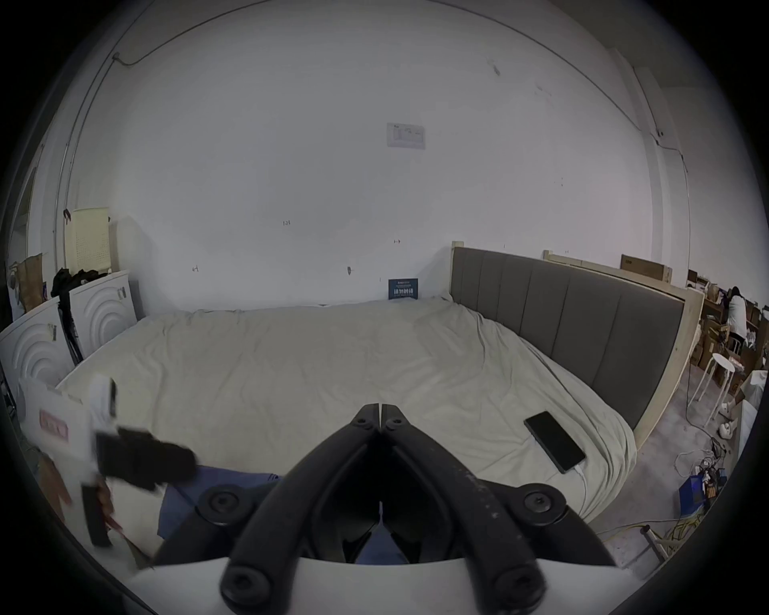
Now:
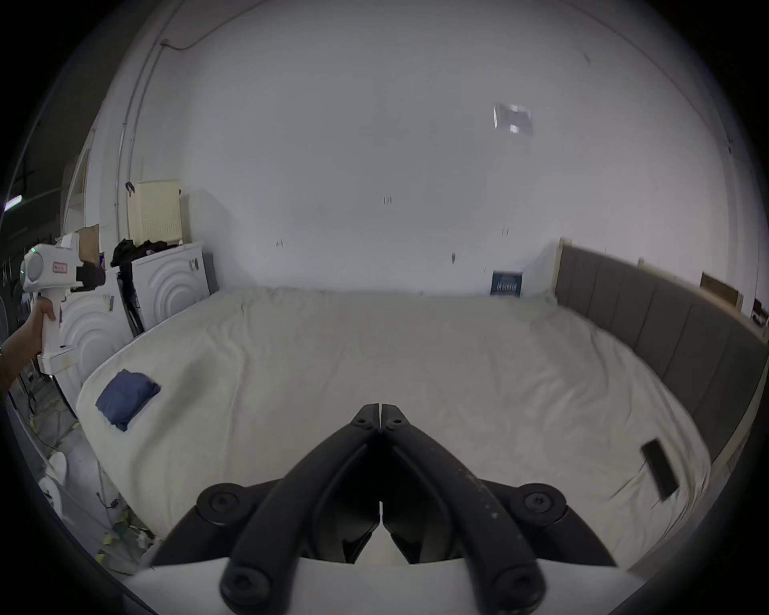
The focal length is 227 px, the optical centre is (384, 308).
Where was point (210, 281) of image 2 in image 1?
[137, 309]
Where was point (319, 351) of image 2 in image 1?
[221, 362]
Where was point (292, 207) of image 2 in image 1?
[205, 233]
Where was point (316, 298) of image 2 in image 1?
[226, 318]
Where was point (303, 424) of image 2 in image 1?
[204, 417]
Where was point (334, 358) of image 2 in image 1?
[232, 366]
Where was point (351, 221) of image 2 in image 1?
[255, 244]
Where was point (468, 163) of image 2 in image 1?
[359, 181]
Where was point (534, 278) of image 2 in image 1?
[430, 280]
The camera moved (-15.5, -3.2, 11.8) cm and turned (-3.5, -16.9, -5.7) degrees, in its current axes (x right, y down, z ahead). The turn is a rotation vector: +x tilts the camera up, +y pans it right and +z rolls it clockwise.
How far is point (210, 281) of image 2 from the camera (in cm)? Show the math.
Match in image 1: (137, 309)
Lens distortion: too large to triangulate
Depth ≈ 137.9 cm
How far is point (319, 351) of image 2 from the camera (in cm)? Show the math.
Match in image 1: (221, 362)
Lens distortion: too large to triangulate
Depth ≈ 61.7 cm
